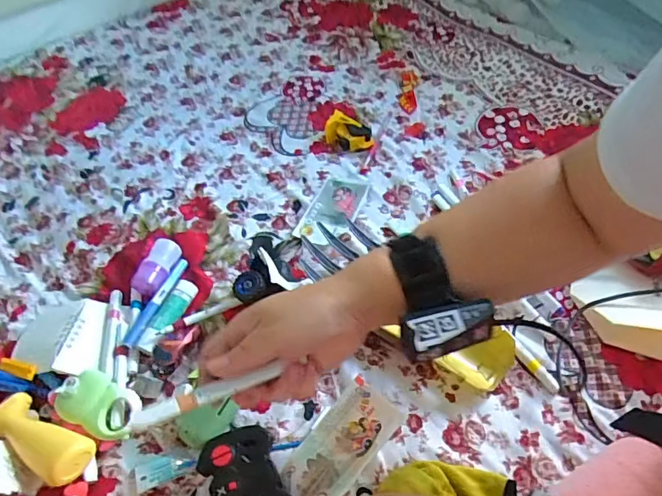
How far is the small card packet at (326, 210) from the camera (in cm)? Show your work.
Edge pixels: (351, 180), (313, 242)
Physical size across the view ≈ 9.8 cm
Size in the image = √((351 - 313)² + (242 - 180)²) = 73 px
Focal length ≈ 500 px
Depth = focal length · physical size / size in the image = 500 · 9.8 / 73 = 67.1 cm
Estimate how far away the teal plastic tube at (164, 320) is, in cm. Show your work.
Edge pixels: (192, 282), (144, 351)
Physical size across the view ≈ 9.8 cm
Size in the image = √((192 - 144)² + (351 - 282)²) = 84 px
Depth = focal length · physical size / size in the image = 500 · 9.8 / 84 = 58.3 cm
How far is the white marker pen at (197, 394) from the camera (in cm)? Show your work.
Edge pixels: (127, 424), (282, 363)
Physical size across the view ≈ 11.6 cm
Size in the image = √((282 - 127)² + (424 - 363)²) = 167 px
Depth = focal length · physical size / size in the image = 500 · 11.6 / 167 = 34.7 cm
